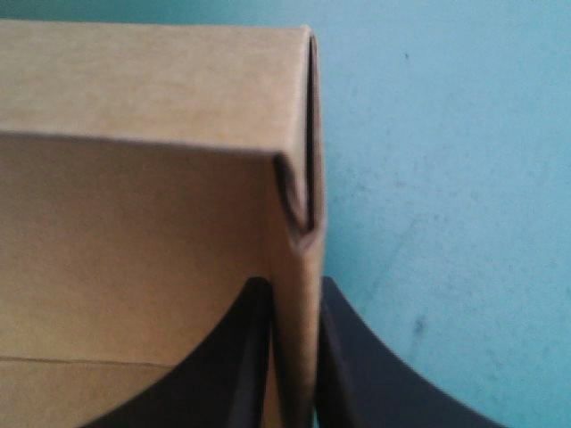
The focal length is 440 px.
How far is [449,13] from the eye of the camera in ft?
0.803

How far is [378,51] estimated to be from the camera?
0.807 ft

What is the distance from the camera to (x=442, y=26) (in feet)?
0.803

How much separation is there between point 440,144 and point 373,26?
7.6 cm

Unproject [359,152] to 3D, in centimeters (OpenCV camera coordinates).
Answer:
(4.2, -2.3, 24.6)

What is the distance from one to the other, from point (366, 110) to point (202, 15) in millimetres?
107

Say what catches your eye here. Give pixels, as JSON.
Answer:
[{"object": "pinched board", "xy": [299, 268]}]

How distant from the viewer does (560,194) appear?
242mm

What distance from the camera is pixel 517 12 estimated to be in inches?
9.58

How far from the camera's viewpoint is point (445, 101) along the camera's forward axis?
245mm

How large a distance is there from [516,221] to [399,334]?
8.9cm

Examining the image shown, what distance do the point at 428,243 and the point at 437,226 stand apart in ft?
0.035

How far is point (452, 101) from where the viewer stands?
244mm

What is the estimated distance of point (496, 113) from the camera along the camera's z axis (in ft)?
0.799

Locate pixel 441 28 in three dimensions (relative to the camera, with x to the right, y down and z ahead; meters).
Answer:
(0.086, -0.091, 0.245)
